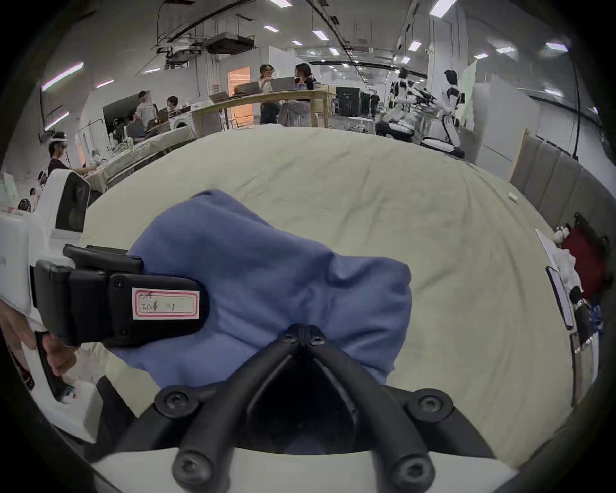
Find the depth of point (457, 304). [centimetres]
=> 14.9 cm
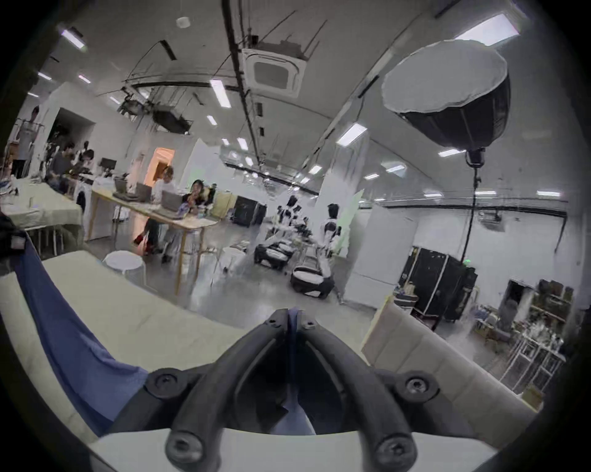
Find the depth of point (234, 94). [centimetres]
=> 472.6 cm
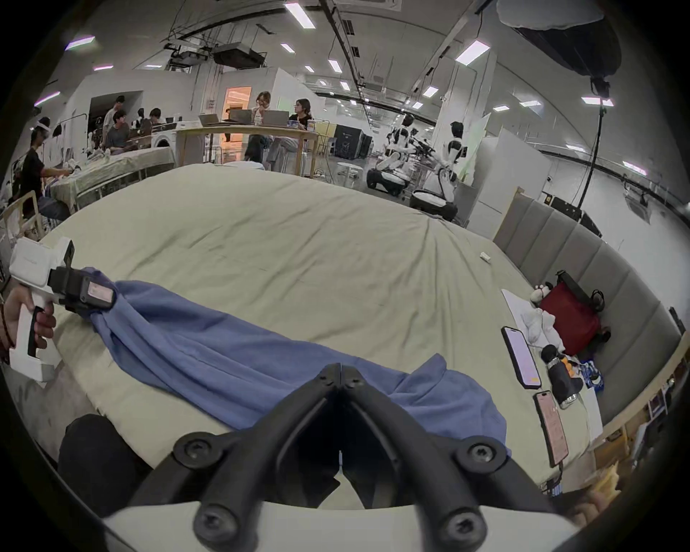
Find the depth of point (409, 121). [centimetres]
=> 280.4 cm
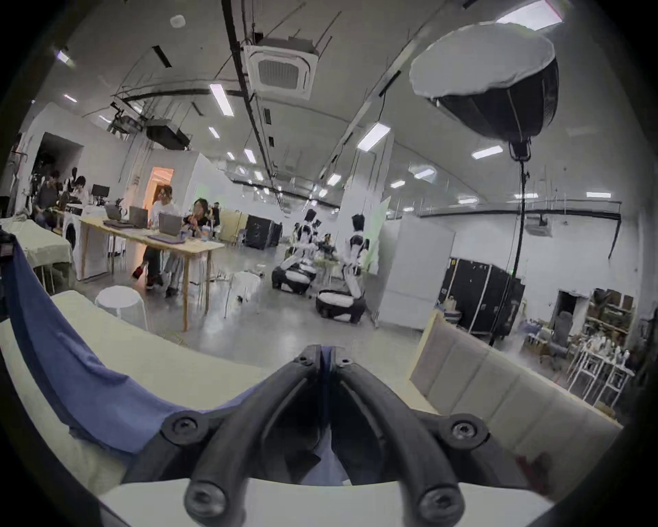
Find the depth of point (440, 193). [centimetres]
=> 739.0 cm
